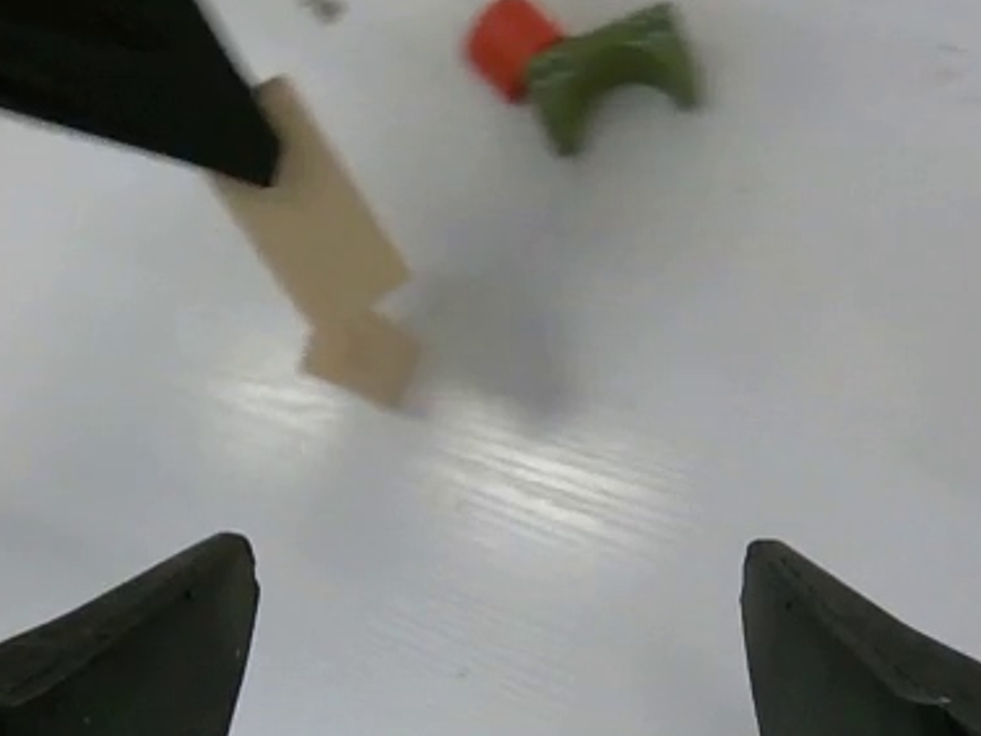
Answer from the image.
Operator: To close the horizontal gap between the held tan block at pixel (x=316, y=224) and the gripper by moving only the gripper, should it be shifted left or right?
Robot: left
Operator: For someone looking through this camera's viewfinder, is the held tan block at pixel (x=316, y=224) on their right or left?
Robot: left
